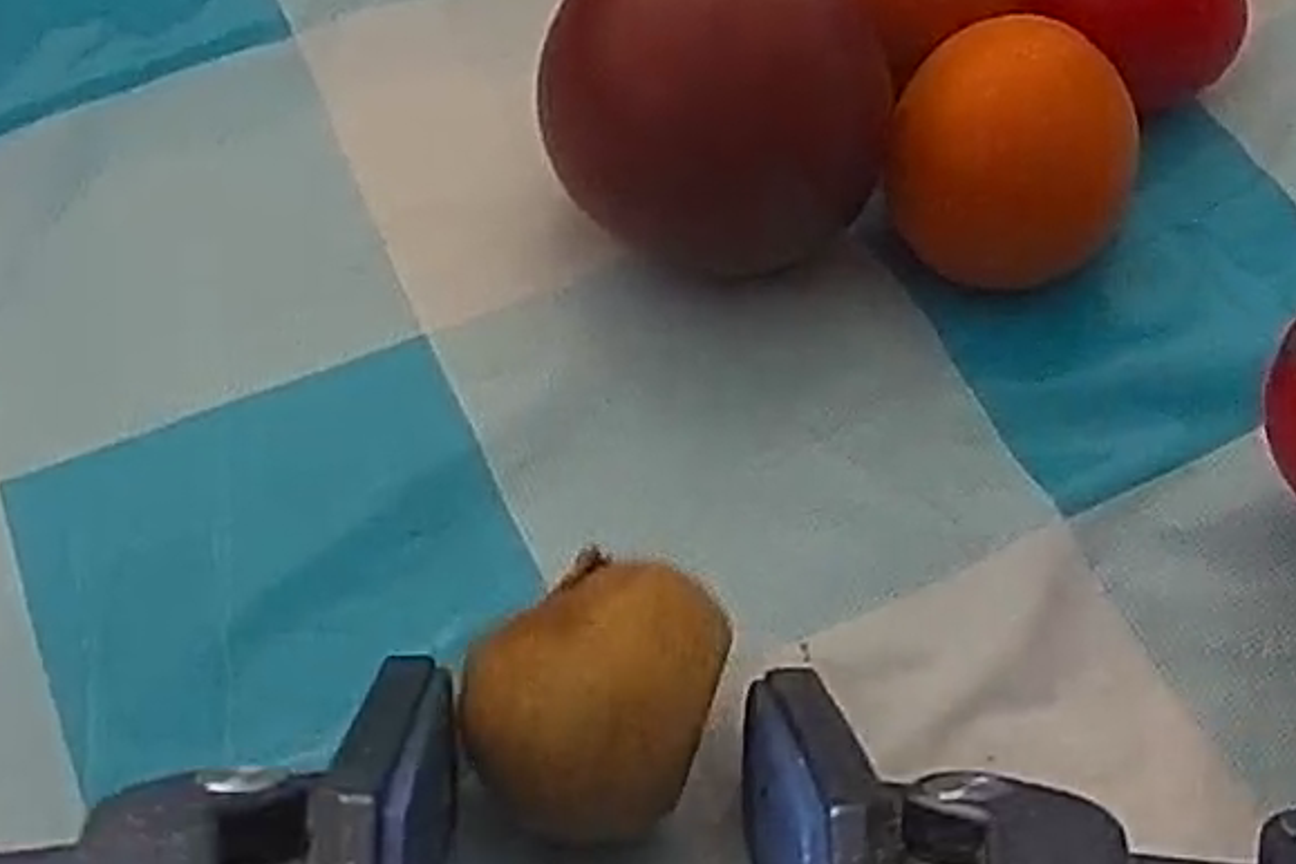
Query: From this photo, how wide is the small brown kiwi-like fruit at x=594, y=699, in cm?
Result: About 2.3 cm across.
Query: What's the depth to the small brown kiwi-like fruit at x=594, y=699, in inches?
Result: Maybe 5.6 in.
